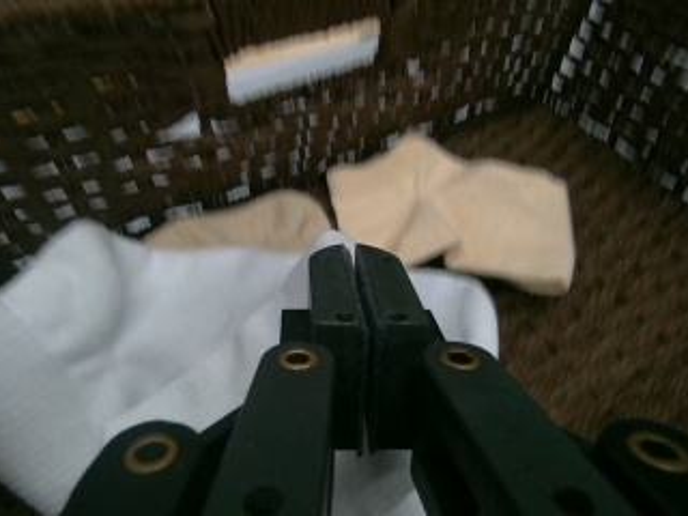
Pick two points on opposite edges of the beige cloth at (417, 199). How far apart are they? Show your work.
True size ≈ 12.2 cm
Edges: (328, 173), (572, 245)
Apparent size = √((572 - 328)² + (245 - 173)²) = 254 px
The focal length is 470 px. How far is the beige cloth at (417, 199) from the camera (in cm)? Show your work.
Distance = focal length · true size / apparent size = 470 · 12.2 / 254 = 22.6 cm
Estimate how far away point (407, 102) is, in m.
0.245
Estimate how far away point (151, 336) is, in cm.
16.7
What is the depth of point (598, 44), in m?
0.267
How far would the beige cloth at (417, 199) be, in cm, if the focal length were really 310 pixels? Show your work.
Distance = focal length · true size / apparent size = 310 · 12.2 / 254 = 14.9 cm
